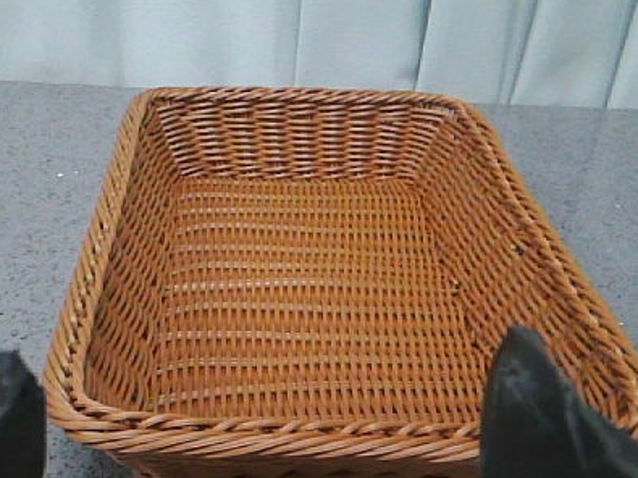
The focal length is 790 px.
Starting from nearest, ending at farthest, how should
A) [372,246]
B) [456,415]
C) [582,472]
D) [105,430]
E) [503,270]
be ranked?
[582,472] < [105,430] < [456,415] < [503,270] < [372,246]

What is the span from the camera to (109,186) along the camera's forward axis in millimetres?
429

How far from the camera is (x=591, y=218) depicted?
585 millimetres

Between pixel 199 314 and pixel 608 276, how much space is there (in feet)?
0.875

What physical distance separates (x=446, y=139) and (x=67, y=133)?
0.301 m

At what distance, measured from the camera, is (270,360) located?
1.314ft

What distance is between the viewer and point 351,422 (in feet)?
0.954

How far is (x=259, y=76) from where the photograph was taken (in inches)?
28.81

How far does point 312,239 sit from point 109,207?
143 mm

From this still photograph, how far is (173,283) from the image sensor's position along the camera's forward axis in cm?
45.0

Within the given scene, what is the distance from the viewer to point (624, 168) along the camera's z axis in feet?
2.174

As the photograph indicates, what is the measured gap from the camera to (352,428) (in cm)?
28.9

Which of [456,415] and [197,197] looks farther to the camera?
[197,197]

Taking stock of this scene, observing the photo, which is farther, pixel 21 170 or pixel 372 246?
pixel 21 170

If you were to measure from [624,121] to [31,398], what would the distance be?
2.424ft

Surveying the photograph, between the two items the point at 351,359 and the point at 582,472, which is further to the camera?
the point at 351,359

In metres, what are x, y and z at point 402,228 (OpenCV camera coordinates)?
(0.055, -0.007, 0.527)

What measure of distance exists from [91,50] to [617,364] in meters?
0.539

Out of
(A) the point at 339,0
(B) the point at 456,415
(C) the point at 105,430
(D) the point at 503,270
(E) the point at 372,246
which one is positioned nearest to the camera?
(C) the point at 105,430

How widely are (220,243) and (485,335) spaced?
17.1cm

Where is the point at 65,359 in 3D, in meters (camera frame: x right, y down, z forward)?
(-0.099, 0.047, 0.305)

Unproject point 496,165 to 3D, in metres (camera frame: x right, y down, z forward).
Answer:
(0.108, -0.045, 0.488)

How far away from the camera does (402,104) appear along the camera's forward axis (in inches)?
22.22
